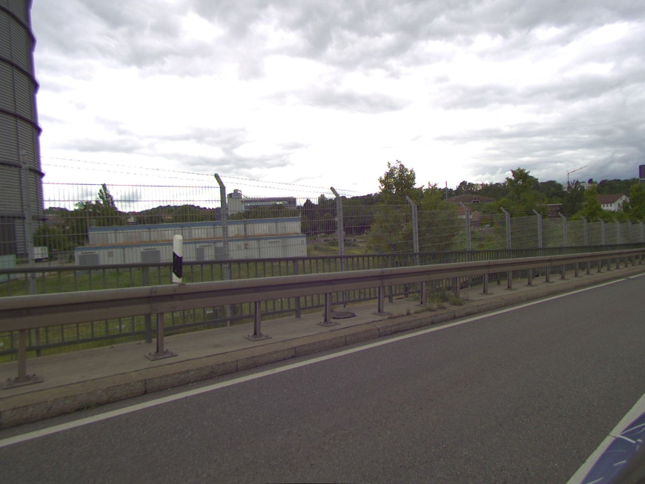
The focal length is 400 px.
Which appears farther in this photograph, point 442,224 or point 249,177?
point 442,224

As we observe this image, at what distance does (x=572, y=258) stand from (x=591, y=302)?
15.5 ft

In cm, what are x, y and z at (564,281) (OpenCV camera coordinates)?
(728, 114, 1235)

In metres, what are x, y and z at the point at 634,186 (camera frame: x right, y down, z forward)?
(20.64, -3.56, 27.21)

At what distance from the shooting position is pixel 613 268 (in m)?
16.8

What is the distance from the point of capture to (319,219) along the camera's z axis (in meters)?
7.48

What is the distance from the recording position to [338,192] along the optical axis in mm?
7873

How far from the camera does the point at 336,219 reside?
7716mm

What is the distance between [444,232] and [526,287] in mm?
2630

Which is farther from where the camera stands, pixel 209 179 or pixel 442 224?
pixel 442 224

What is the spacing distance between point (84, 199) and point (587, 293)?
1178 centimetres

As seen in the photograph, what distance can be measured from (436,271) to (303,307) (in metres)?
16.2

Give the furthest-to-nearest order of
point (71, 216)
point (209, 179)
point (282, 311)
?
point (282, 311)
point (209, 179)
point (71, 216)

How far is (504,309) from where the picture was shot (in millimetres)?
8525

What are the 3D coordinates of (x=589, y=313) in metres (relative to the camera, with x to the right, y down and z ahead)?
(5.23, 1.35, 8.06)

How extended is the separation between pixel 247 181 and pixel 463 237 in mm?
6854

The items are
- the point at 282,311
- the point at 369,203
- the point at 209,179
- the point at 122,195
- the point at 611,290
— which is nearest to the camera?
the point at 122,195

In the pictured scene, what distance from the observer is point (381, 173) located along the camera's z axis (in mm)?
12332

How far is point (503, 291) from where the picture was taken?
997 cm

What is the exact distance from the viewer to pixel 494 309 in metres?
8.49

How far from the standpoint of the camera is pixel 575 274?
1423 centimetres

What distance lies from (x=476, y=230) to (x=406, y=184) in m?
2.39

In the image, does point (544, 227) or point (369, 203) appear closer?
point (369, 203)
